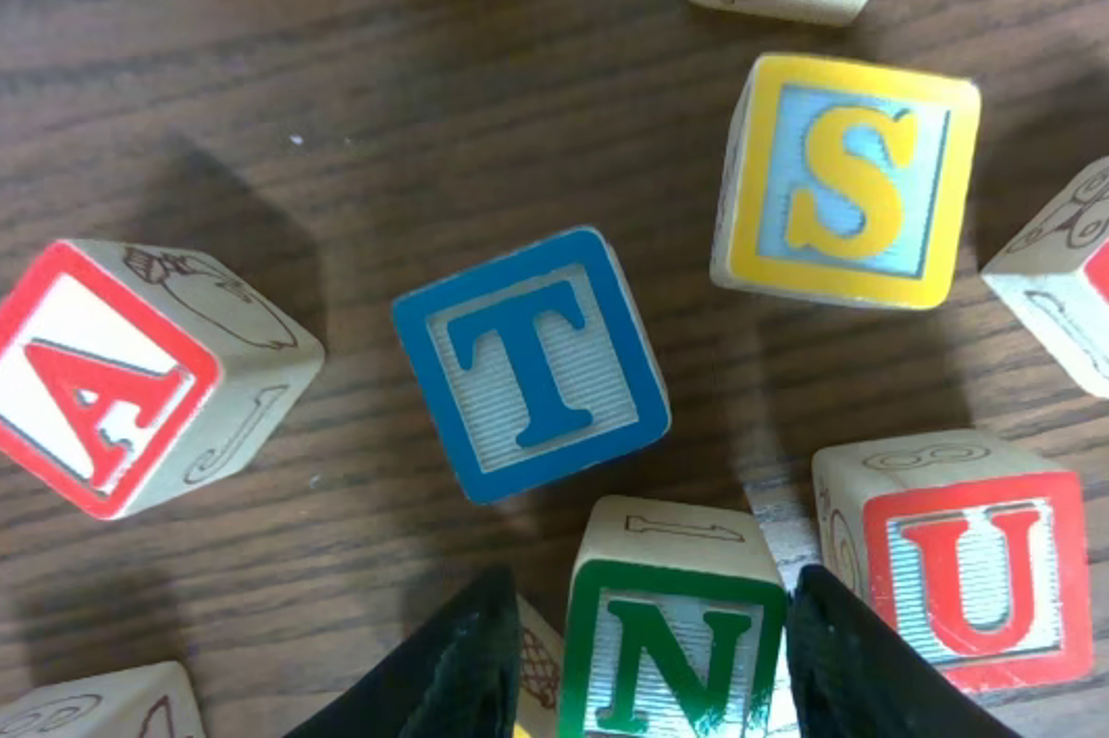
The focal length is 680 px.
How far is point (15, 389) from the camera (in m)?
0.09
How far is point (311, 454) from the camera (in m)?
0.12
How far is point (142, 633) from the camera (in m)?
0.12
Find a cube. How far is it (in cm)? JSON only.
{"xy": [146, 364], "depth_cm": 9.0}
